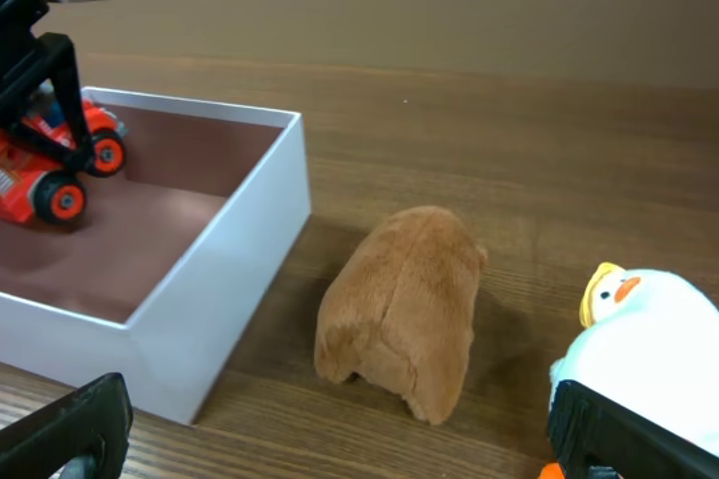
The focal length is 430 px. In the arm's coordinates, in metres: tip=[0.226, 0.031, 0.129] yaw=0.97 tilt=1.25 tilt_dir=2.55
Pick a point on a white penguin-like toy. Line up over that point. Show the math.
White penguin-like toy: at (675, 363)
Spot straight below the gripper: below the image
Error right in the image ≈ 0.129 m
Error up in the image ≈ 0.046 m
Image right, in the arm's axes = (cos(yaw), sin(yaw)) = (cos(0.97), sin(0.97)) = (0.565, 0.825)
Image up, in the arm's axes = (-sin(yaw), cos(yaw)) = (-0.825, 0.565)
Move = error right * image right + error up * image up = 0.129 * (0.565, 0.825) + 0.046 * (-0.825, 0.565) = (0.035, 0.132) m
Target = tip + move = (0.226, 0.031) + (0.035, 0.132) = (0.261, 0.163) m
Length of the move = sqrt(0.035^2 + 0.132^2) = 0.137 m
Lined up to begin with (within 0.02 m)? 0.137 >= 0.02, so no
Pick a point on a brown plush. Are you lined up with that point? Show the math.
Brown plush: at (394, 330)
Spot straight below the gripper: below the image
Error right in the image ≈ 0.020 m
Error up in the image ≈ 0.070 m
Image right, in the arm's axes = (cos(yaw), sin(yaw)) = (cos(0.97), sin(0.97)) = (0.565, 0.825)
Image up, in the arm's axes = (-sin(yaw), cos(yaw)) = (-0.825, 0.565)
Move = error right * image right + error up * image up = 0.020 * (0.565, 0.825) + 0.070 * (-0.825, 0.565) = (-0.046, 0.056) m
Target = tip + move = (0.226, 0.031) + (-0.046, 0.056) = (0.180, 0.087) m
Length of the move = sqrt((-0.046)^2 + 0.056^2) = 0.072 m
Lined up (within 0.02 m)? 0.072 >= 0.02, so no
